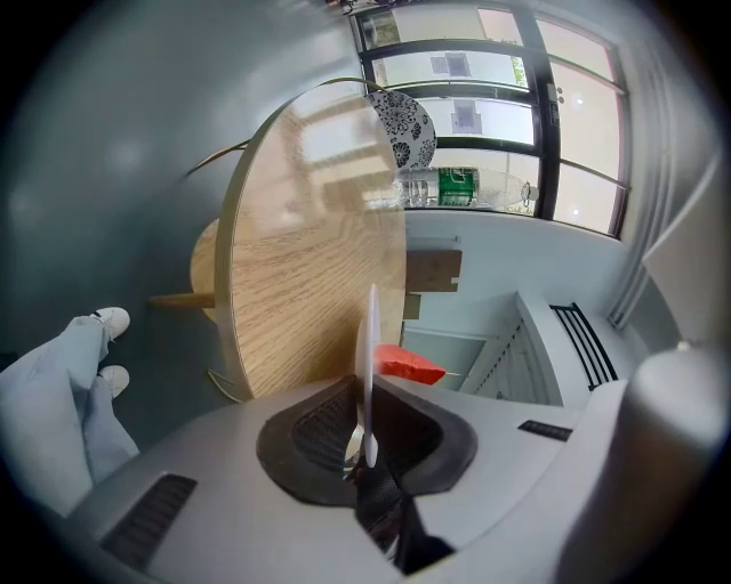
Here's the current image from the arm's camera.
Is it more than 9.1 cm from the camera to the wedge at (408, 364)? yes
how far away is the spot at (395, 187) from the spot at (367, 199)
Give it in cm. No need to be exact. It comes to 20 cm.
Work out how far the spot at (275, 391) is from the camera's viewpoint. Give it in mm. About 73 mm.
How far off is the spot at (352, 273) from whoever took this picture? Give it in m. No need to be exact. Roughly 0.15 m from the viewpoint.
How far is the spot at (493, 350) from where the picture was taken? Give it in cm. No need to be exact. Looks like 289 cm.
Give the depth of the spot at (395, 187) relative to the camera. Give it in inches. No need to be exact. Approximately 13 in.
